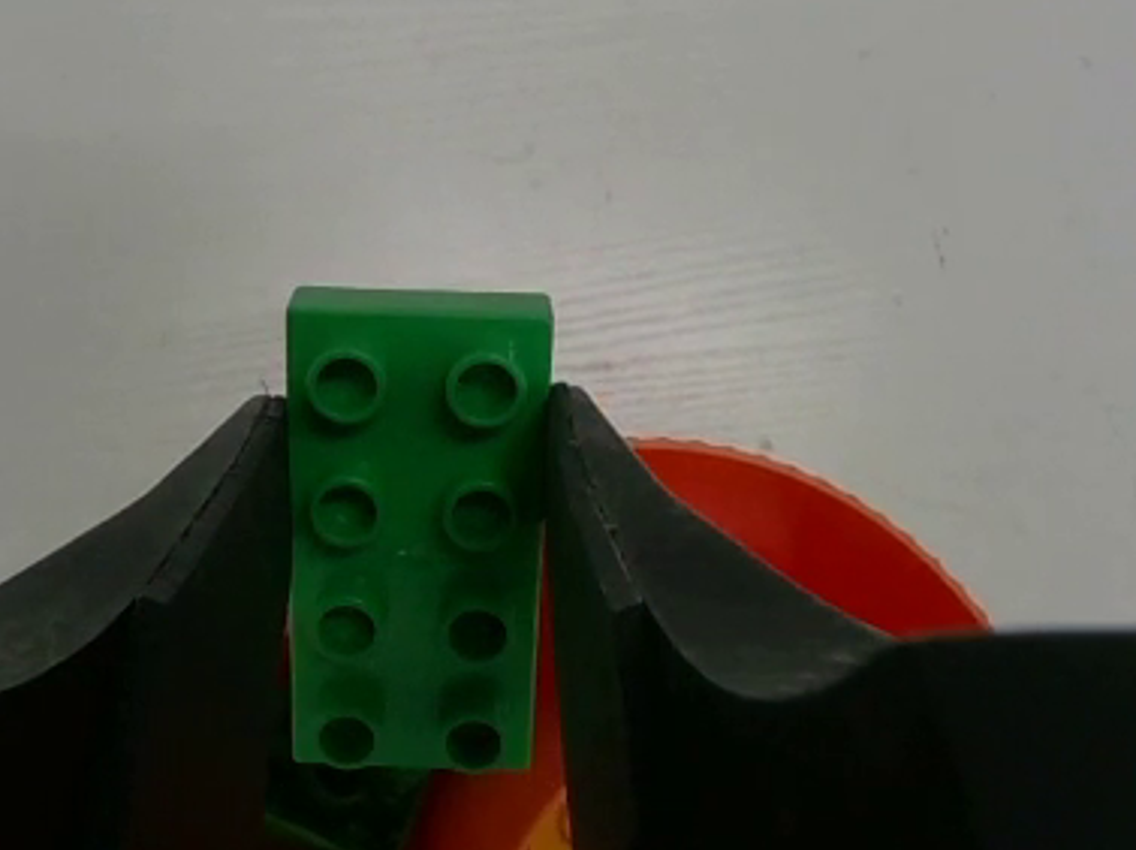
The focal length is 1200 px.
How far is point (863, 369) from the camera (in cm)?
31.0
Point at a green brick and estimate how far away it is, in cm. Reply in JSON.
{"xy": [414, 384], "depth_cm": 14.0}
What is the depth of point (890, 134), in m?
0.330
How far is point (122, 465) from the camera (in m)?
0.277
